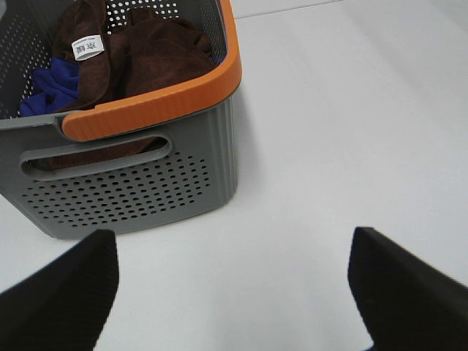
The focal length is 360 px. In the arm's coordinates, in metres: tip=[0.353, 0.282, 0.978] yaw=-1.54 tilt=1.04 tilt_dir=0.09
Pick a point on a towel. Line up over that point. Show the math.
Towel: pixel (147, 59)
Spot straight below the gripper: below the picture
Error right in the picture ≈ -0.114 m
Error up in the picture ≈ 0.319 m
Picture right, in the arm's axes = (cos(yaw), sin(yaw)) = (cos(-1.54), sin(-1.54)) = (0.031, -1.000)
Picture up, in the arm's axes = (-sin(yaw), cos(yaw)) = (1.000, 0.031)
Move = error right · picture right + error up · picture up = -0.114 · (0.031, -1.000) + 0.319 · (1.000, 0.031) = (0.315, 0.124) m
Target = tip + move = (0.353, 0.282) + (0.315, 0.124) = (0.668, 0.406) m
Length of the move = √(0.315² + 0.124²) = 0.339 m
Lined up to begin with (within 0.02 m)? 0.339 ≥ 0.02, so no
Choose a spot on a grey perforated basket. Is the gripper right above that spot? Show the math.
Grey perforated basket: pixel (140, 186)
Spot straight below the gripper: below the picture
Error right in the picture ≈ -0.100 m
Error up in the picture ≈ 0.143 m
Picture right, in the arm's axes = (cos(yaw), sin(yaw)) = (cos(-1.54), sin(-1.54)) = (0.031, -1.000)
Picture up, in the arm's axes = (-sin(yaw), cos(yaw)) = (1.000, 0.031)
Move = error right · picture right + error up · picture up = -0.100 · (0.031, -1.000) + 0.143 · (1.000, 0.031) = (0.140, 0.104) m
Target = tip + move = (0.353, 0.282) + (0.140, 0.104) = (0.493, 0.386) m
Length of the move = √(0.140² + 0.104²) = 0.174 m
Lined up (within 0.02 m)? 0.174 ≥ 0.02, so no
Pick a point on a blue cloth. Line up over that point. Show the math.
Blue cloth: pixel (51, 88)
Spot straight below the gripper: below the picture
Error right in the picture ≈ -0.239 m
Error up in the picture ≈ 0.303 m
Picture right, in the arm's axes = (cos(yaw), sin(yaw)) = (cos(-1.54), sin(-1.54)) = (0.031, -1.000)
Picture up, in the arm's axes = (-sin(yaw), cos(yaw)) = (1.000, 0.031)
Move = error right · picture right + error up · picture up = -0.239 · (0.031, -1.000) + 0.303 · (1.000, 0.031) = (0.296, 0.248) m
Target = tip + move = (0.353, 0.282) + (0.296, 0.248) = (0.649, 0.530) m
Length of the move = √(0.296² + 0.248²) = 0.386 m
Lined up to begin with (within 0.02 m)? 0.386 ≥ 0.02, so no
